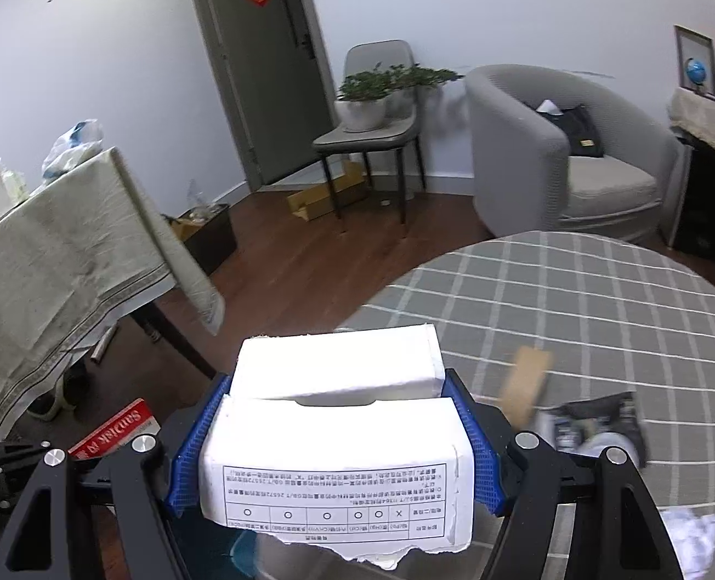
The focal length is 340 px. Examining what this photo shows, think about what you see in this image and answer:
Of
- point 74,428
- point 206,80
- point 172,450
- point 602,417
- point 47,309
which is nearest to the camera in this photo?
point 172,450

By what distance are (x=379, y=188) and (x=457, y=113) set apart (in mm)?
625

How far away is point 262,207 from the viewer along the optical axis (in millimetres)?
2036

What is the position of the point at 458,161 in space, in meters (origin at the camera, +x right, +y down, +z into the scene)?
(0.516, -0.640, 1.556)

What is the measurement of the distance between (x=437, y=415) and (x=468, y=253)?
272mm

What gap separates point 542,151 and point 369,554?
850 millimetres

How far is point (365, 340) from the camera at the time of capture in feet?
0.396

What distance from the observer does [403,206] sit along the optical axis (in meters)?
1.334

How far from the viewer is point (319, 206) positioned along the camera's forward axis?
168.8 centimetres

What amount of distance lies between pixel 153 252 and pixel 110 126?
57.19 inches

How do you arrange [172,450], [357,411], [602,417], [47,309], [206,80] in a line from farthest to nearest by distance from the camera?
[206,80] > [47,309] > [602,417] > [357,411] > [172,450]

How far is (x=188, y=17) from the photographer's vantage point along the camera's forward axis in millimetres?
1434

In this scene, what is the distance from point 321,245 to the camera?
1.482 m

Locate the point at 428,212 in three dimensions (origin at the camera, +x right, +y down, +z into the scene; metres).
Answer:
(0.339, -0.364, 1.547)

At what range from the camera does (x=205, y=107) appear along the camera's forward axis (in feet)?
5.939

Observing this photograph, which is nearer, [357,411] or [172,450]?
[172,450]

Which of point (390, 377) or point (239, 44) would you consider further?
point (239, 44)

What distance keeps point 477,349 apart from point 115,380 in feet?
4.190

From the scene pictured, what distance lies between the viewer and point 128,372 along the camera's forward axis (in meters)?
1.024

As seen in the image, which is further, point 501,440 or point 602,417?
point 602,417

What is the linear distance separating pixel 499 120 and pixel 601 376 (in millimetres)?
843

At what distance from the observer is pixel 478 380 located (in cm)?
22.1

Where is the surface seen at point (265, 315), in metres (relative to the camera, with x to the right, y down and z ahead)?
(-0.327, 0.090, 1.163)
